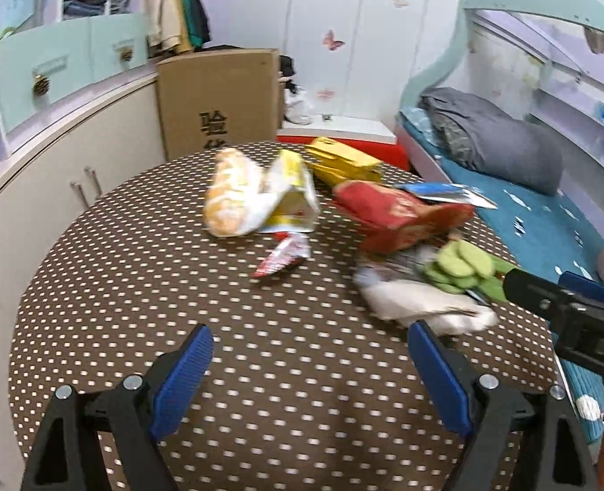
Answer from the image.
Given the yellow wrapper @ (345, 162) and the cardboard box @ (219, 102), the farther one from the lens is the cardboard box.
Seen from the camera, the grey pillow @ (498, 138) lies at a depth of 102.3 centimeters.
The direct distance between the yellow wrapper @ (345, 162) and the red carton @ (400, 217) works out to 13.6 centimeters.
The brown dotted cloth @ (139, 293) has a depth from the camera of 19.8 centimeters.
